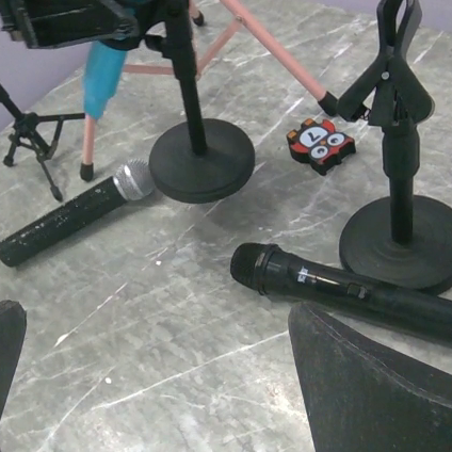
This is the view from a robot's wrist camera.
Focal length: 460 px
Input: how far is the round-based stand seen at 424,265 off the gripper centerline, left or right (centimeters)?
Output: right 22.1 cm
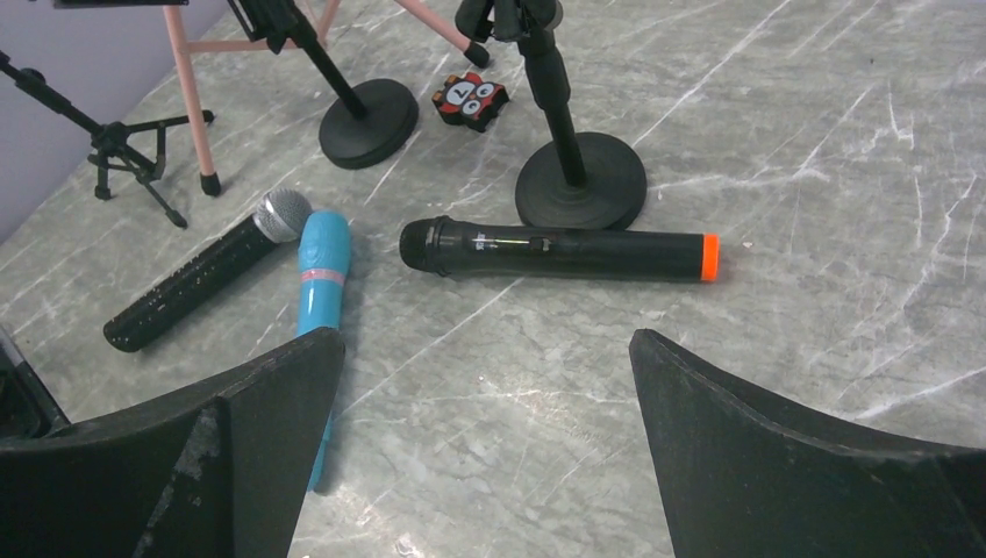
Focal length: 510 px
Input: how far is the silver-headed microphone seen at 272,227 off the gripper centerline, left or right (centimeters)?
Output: left 21.1 cm
